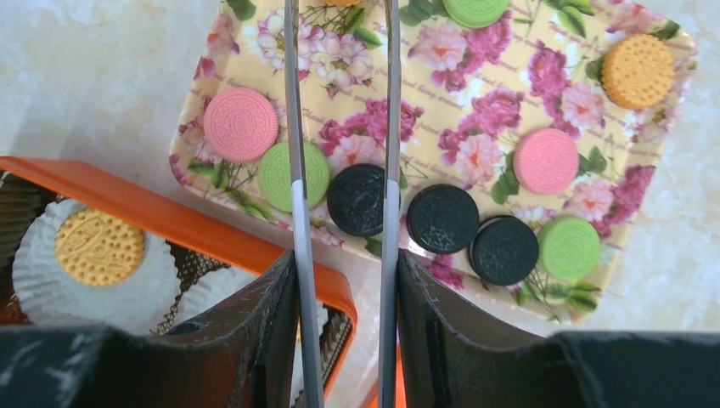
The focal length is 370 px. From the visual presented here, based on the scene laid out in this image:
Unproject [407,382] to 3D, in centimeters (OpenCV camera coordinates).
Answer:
(1.3, 4.9, 10.3)

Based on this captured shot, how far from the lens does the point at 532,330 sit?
0.265 meters

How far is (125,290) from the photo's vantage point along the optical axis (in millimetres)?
225

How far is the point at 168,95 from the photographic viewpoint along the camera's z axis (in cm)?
22.5

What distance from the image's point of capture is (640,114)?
0.256 m

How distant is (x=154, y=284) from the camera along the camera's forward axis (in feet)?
0.729

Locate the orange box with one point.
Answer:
(170, 217)

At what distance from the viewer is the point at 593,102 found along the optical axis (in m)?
0.251

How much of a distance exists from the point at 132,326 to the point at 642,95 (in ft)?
1.178

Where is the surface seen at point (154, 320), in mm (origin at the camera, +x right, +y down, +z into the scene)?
(-123, 68, 218)

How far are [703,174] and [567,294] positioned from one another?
0.137 meters

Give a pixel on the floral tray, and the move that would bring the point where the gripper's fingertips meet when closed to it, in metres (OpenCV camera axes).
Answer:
[475,110], offset (0.080, -0.083, 0.092)

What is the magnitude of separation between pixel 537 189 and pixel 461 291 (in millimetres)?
85

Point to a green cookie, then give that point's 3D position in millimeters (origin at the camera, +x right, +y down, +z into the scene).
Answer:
(276, 176), at (-52, -18, 226)

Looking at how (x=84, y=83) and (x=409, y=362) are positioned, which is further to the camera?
(x=84, y=83)

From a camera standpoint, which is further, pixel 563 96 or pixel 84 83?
pixel 563 96

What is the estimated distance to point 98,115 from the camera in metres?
0.222

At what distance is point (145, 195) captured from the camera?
214 mm

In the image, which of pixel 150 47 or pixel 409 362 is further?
pixel 150 47

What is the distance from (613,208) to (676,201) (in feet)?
0.187
